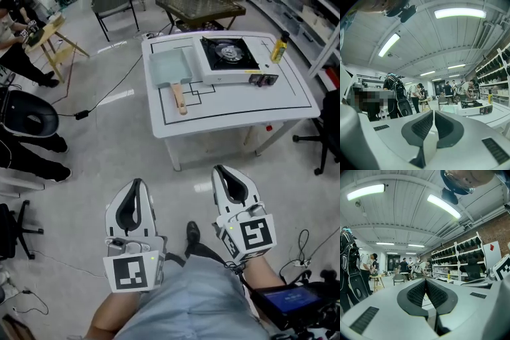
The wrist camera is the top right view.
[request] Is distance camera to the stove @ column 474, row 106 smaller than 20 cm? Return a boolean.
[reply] false
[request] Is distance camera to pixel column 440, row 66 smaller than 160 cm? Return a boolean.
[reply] false
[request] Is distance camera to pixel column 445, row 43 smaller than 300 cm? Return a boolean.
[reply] true
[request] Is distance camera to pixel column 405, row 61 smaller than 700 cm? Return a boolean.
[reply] true
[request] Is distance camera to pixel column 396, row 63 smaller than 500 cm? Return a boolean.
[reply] true
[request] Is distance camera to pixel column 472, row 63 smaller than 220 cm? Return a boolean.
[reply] false
